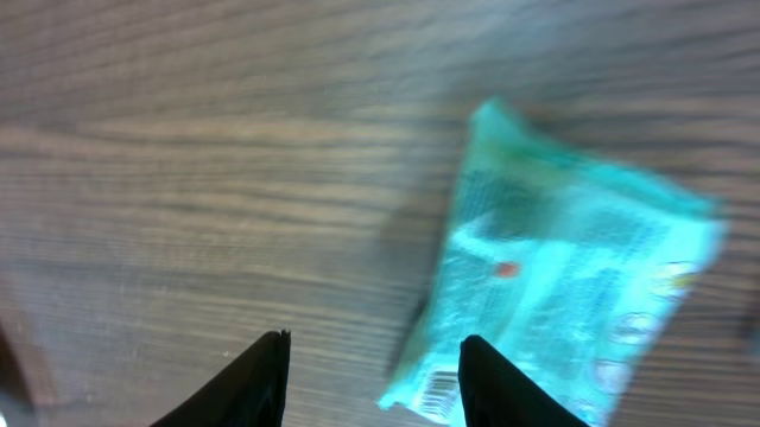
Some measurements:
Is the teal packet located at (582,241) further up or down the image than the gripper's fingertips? up
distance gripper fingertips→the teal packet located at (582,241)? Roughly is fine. 83 mm
